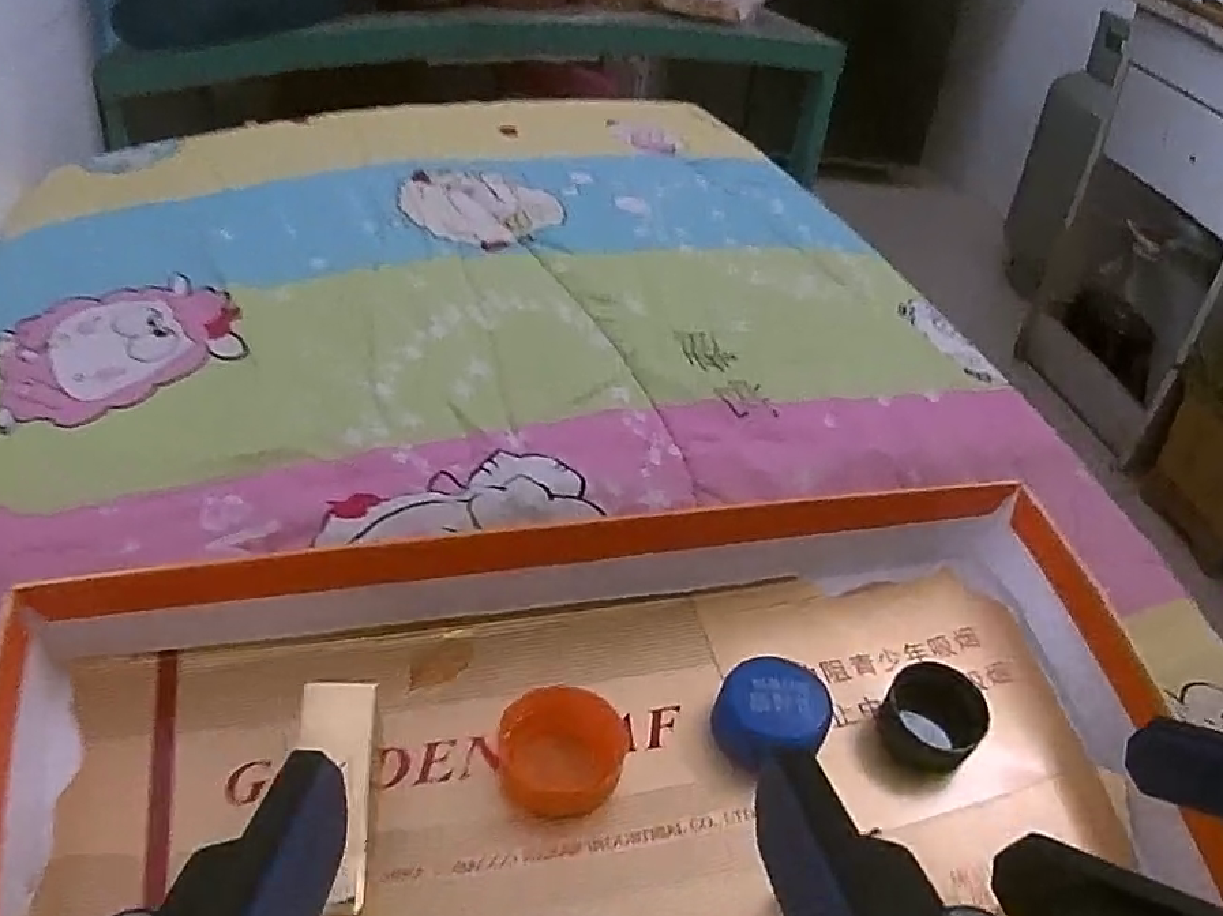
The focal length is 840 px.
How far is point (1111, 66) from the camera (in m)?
1.159
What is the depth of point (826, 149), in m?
1.869
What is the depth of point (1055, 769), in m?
0.202
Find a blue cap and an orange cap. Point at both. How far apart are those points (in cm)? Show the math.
Blue cap: at (773, 705), depth ≈ 19.8 cm
Orange cap: at (562, 742), depth ≈ 19.7 cm
Difference in the image plane ≈ 5.2 cm
Depth difference = 19.8 - 19.7 = 0.1 cm
Straight-line distance = sqrt(difference in the image plane^2 + depth difference^2) = sqrt(5.2^2 + 0.1^2) = 5.2 cm
